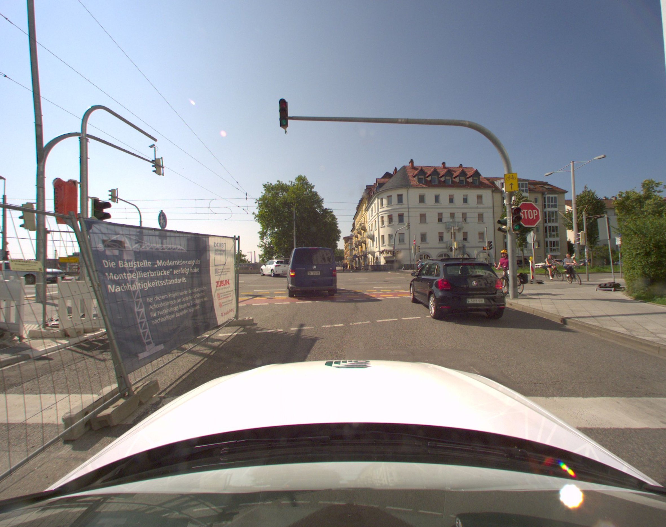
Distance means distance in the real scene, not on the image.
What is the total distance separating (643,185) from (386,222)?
33729 millimetres

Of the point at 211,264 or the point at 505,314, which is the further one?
the point at 505,314

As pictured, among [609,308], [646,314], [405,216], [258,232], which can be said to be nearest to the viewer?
[646,314]

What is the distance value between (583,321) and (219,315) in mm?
7522

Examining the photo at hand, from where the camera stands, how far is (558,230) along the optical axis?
49624 mm

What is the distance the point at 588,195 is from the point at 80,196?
49482 mm

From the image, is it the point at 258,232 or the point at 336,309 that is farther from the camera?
the point at 258,232

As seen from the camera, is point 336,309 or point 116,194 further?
point 116,194

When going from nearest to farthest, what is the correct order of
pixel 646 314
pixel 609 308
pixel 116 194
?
pixel 646 314 < pixel 609 308 < pixel 116 194

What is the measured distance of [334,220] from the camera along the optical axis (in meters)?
56.9

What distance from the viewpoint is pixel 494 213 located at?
48861 millimetres

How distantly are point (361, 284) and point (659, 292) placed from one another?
11.4 meters

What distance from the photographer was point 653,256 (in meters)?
7.91

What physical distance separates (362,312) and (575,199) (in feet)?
118

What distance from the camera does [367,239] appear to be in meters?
66.9

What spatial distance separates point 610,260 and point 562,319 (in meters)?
7.70

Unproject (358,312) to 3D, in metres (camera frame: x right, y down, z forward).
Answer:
(0.70, 1.31, 7.38)

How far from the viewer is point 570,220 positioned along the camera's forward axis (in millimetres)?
30866

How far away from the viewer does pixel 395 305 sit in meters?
8.55

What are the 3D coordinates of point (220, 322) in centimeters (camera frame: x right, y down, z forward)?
(-214, 110, 535)

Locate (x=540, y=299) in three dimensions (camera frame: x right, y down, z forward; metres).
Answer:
(6.67, 1.15, 8.58)

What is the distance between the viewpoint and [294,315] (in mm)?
7184

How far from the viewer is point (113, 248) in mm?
3246
